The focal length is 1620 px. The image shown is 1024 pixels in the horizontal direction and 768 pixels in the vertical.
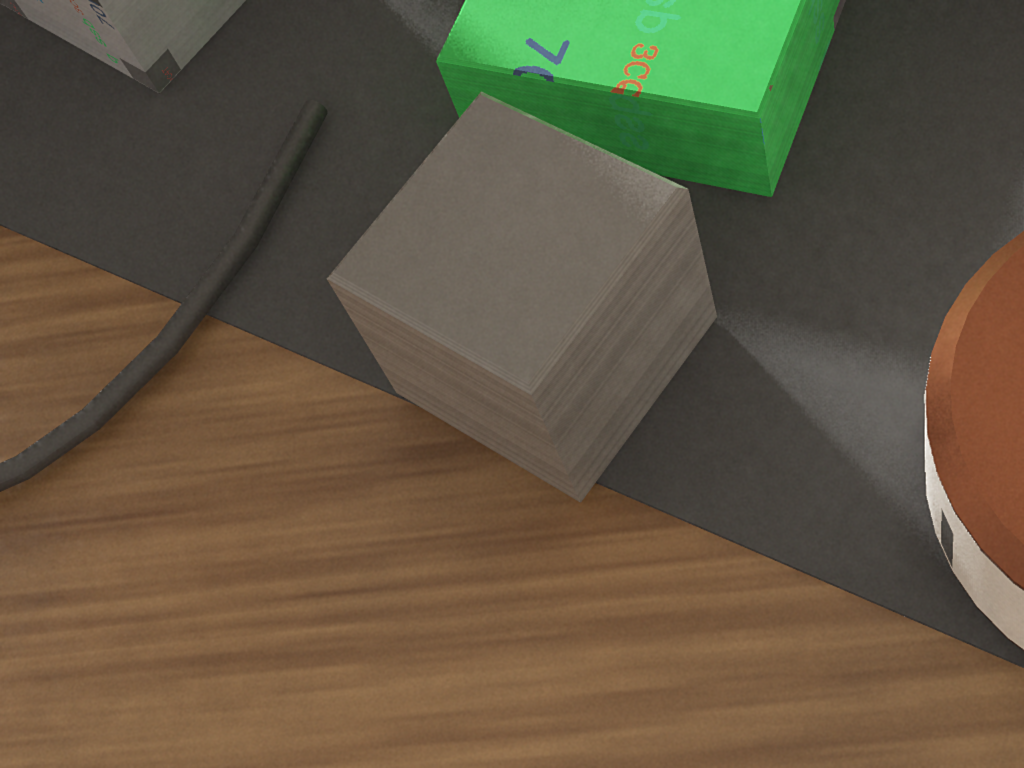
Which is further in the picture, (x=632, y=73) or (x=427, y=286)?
(x=632, y=73)

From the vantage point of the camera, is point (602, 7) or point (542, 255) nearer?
point (542, 255)

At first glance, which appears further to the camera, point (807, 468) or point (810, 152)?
point (810, 152)

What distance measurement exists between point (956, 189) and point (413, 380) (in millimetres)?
115

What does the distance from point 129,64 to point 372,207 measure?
0.243 feet

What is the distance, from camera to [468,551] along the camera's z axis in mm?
311

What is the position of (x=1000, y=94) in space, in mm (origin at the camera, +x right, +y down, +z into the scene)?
(100, -59, 331)

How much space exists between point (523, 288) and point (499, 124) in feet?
0.119

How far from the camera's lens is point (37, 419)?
349mm

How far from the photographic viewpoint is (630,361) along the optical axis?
29.6 cm

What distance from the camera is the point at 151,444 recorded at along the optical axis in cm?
33.9

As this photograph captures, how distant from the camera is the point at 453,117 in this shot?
36.1 cm

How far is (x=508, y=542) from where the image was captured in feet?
1.017

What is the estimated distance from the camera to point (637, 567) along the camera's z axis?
0.302 metres

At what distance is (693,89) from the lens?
314 millimetres

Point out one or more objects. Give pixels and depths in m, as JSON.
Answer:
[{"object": "block", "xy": [531, 291], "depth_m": 0.278}]

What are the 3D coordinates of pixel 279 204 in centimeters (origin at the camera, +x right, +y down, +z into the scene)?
(-5.2, -4.0, 36.0)
